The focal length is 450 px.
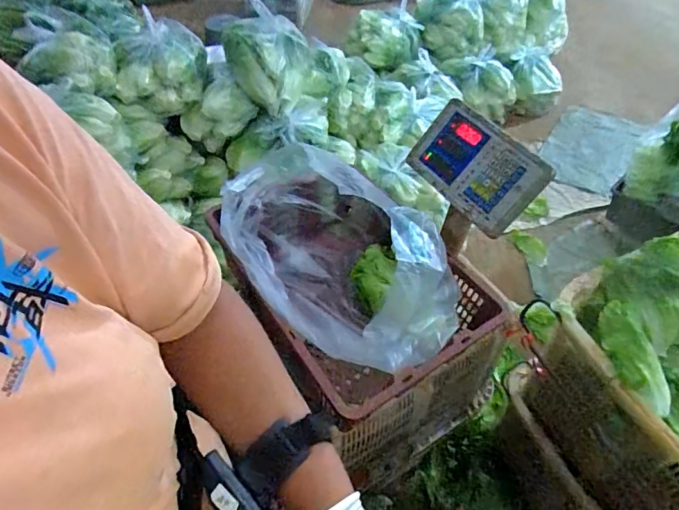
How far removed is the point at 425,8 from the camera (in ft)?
7.902

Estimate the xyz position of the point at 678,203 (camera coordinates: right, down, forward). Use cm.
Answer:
(111.0, -16.9, 148.5)

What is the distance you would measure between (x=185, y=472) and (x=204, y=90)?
1286mm

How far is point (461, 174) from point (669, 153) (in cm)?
117.3

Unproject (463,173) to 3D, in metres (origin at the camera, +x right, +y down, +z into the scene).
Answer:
(0.219, -0.144, 0.799)

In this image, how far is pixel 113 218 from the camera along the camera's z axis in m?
0.274

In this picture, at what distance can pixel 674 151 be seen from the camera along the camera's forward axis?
1503mm

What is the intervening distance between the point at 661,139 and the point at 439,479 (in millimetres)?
1360

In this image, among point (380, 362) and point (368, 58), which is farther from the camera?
point (368, 58)

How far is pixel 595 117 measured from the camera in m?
2.218

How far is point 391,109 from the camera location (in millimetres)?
1721

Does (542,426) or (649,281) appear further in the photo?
(542,426)

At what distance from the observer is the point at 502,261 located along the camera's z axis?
1.777 m

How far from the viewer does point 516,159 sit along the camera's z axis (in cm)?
74.6

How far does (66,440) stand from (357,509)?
0.676 feet

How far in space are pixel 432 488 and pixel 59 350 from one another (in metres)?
1.205

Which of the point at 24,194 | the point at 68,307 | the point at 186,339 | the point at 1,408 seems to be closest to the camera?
the point at 1,408

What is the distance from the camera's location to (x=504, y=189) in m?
0.756

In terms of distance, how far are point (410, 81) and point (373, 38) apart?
283 millimetres

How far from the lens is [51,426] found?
0.202 meters

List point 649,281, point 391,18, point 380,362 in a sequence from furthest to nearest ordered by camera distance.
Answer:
point 391,18
point 649,281
point 380,362

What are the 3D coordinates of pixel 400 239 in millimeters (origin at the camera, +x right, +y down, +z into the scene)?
(75, -19, 557)

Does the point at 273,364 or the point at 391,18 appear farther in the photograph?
the point at 391,18
